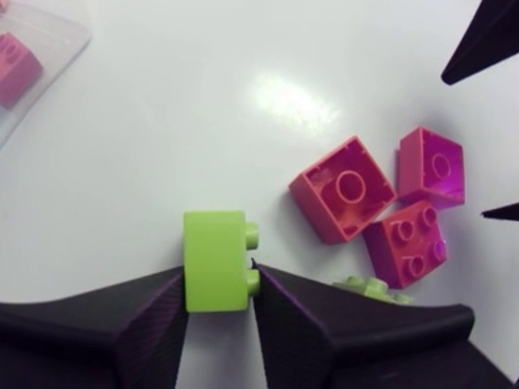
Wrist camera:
From the camera's view, which side of the studs-up red brick at x=405, y=242 should I push, right or left, to slide it away from the lime-green duplo brick at x=221, y=280?
A: right
B: left
B
If a vertical crop line were drawn between the studs-up red brick at x=405, y=242 and the lime-green duplo brick at x=221, y=280, which side, left or right, should you keep to retain the studs-up red brick at x=405, y=242?
A: left
B: right
B
